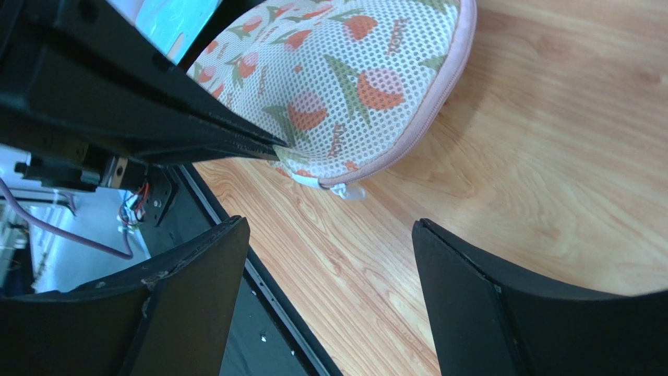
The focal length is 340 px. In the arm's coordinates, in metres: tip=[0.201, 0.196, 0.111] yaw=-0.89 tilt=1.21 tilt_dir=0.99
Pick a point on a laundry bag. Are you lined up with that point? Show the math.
Laundry bag: pixel (335, 71)
Going straight down, the gripper lands at: (425, 237)
Gap right in the image ≈ -0.011 m
Gap up in the image ≈ 0.088 m
Image right, in the arm's axes = (cos(yaw), sin(yaw)) = (cos(-0.89), sin(-0.89)) = (0.629, -0.777)
Image up, in the arm's axes = (-sin(yaw), cos(yaw)) = (0.777, 0.629)
Move = gap right · image right + gap up · image up = -0.011 · (0.629, -0.777) + 0.088 · (0.777, 0.629) = (0.061, 0.064) m
Goal = tip + move = (0.201, 0.196) + (0.061, 0.064) = (0.262, 0.260) m
Length of the move = √(0.061² + 0.064²) = 0.088 m
Lined up (within 0.02 m)? 0.088 ≥ 0.02, so no
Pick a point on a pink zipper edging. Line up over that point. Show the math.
Pink zipper edging: pixel (446, 79)
Going straight down, the gripper lands at: (425, 237)
Gap right in the image ≈ 0.046 m
Gap up in the image ≈ 0.070 m
Image right, in the arm's axes = (cos(yaw), sin(yaw)) = (cos(-0.89), sin(-0.89)) = (0.629, -0.777)
Image up, in the arm's axes = (-sin(yaw), cos(yaw)) = (0.777, 0.629)
Move = gap right · image right + gap up · image up = 0.046 · (0.629, -0.777) + 0.070 · (0.777, 0.629) = (0.083, 0.008) m
Goal = tip + move = (0.201, 0.196) + (0.083, 0.008) = (0.284, 0.204) m
Length of the move = √(0.083² + 0.008²) = 0.083 m
Lined up before moving (within 0.02 m)? 0.083 ≥ 0.02, so no
